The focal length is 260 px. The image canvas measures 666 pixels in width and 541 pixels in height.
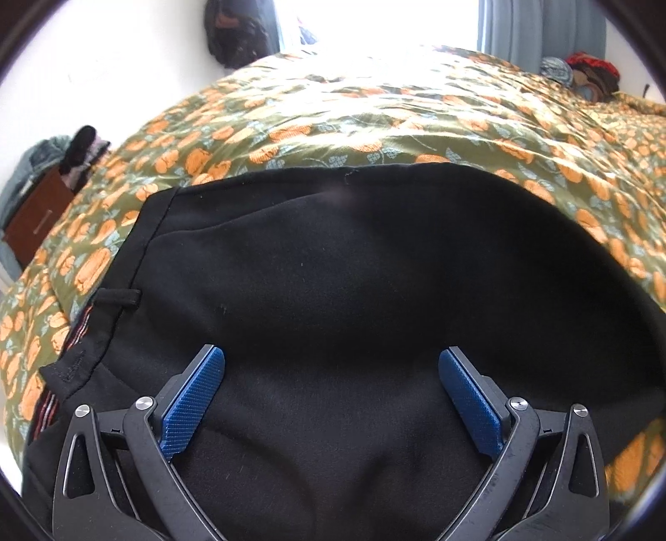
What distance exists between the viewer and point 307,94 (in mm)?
328

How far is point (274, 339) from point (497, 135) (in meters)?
0.284

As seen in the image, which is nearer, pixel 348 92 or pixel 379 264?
pixel 379 264

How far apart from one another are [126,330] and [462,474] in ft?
0.587

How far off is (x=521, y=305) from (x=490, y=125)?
230 mm

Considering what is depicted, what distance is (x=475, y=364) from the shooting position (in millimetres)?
98

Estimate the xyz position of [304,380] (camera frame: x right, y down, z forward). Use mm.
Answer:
(-10, 44, 100)

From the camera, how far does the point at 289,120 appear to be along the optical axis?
0.254 meters

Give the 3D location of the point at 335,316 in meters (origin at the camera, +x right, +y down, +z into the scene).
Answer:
(0.003, 0.018, 0.110)

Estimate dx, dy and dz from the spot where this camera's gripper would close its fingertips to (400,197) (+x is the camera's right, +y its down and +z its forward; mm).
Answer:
(42, -81, 12)

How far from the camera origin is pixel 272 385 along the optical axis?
99 millimetres

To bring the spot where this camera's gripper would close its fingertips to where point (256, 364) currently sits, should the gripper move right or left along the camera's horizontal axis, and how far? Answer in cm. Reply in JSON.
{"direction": "left", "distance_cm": 3.2}

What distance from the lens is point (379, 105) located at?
263 mm

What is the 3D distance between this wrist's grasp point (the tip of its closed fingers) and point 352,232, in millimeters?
59

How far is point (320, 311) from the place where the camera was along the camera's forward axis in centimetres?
11.1

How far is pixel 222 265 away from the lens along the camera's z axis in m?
0.131

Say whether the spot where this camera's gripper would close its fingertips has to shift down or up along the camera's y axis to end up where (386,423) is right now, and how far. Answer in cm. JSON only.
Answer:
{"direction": "down", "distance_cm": 2.4}

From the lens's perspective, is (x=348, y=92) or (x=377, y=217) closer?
(x=377, y=217)

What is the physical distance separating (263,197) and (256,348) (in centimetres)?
10.1

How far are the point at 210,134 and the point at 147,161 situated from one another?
109 millimetres

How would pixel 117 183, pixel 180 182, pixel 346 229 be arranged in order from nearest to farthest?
pixel 346 229
pixel 180 182
pixel 117 183

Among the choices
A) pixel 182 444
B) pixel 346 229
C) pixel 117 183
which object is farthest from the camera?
pixel 117 183

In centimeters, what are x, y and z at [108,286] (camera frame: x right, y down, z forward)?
(-15.3, 0.8, 12.9)

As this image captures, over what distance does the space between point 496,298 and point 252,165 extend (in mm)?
213

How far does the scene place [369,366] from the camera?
10.2cm

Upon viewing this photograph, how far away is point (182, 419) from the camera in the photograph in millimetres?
66

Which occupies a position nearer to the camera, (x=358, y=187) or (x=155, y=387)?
(x=155, y=387)
